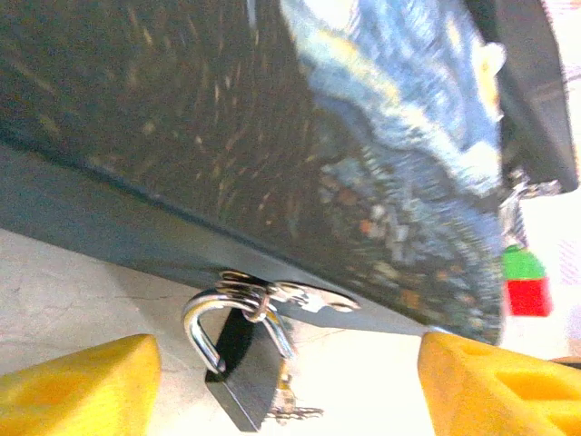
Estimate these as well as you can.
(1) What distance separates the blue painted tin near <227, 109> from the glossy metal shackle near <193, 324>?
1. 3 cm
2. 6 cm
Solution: 2. 6 cm
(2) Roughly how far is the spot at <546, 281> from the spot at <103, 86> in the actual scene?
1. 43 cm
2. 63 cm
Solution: 1. 43 cm
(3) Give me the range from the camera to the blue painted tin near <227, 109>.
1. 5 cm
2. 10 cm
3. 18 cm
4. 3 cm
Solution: 1. 5 cm
